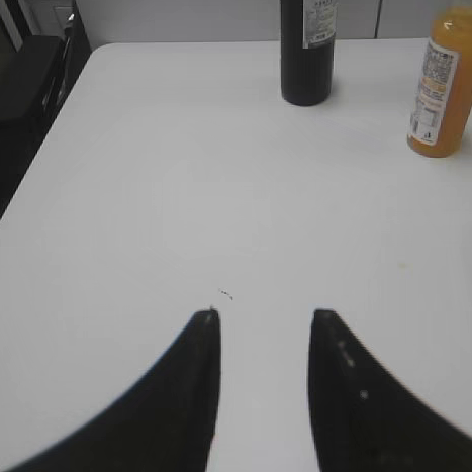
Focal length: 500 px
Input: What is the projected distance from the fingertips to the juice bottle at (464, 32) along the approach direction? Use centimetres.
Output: 33.5
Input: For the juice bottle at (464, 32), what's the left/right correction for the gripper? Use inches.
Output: right by 6.6
